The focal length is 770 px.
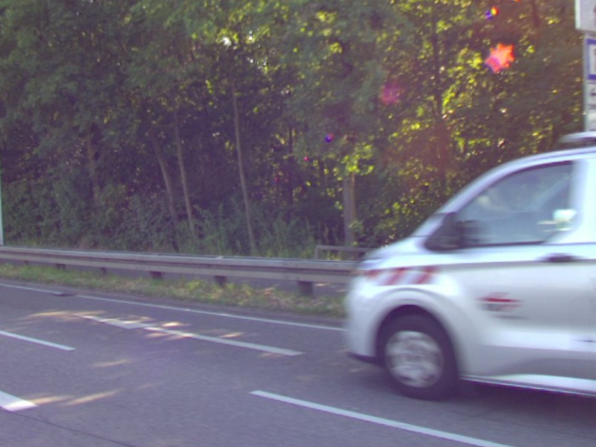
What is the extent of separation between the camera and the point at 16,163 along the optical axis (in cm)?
2948

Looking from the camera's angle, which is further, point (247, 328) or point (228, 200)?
point (228, 200)

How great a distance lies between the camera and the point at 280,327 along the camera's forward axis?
34.0 ft

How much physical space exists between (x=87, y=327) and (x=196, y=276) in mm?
3462

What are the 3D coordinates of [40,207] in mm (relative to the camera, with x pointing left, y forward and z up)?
(8921, 25723, 531)

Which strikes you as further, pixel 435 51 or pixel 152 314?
pixel 435 51

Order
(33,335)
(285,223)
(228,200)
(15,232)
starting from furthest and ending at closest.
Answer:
(15,232) > (228,200) > (285,223) > (33,335)

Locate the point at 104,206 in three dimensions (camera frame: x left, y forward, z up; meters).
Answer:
(5.75, 22.20, 0.50)

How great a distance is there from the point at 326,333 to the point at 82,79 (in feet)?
33.4

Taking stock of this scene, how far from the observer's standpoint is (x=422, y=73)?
16.5m

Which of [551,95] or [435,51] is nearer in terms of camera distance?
[551,95]

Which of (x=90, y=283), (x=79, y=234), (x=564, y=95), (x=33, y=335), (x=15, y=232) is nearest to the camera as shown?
(x=33, y=335)

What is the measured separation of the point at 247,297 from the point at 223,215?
6658 mm

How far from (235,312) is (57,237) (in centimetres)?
1404

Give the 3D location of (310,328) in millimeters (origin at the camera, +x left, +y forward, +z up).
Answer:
(-133, 10180, -1340)

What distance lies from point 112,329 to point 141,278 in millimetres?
4760

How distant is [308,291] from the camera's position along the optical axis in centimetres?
1190

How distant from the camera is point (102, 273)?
16.2 m

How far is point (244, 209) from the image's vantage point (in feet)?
66.5

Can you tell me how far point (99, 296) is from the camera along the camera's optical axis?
1462cm

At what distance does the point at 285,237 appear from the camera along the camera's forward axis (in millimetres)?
18321

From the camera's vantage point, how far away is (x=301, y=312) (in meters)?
11.1

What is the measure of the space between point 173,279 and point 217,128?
6.96 m
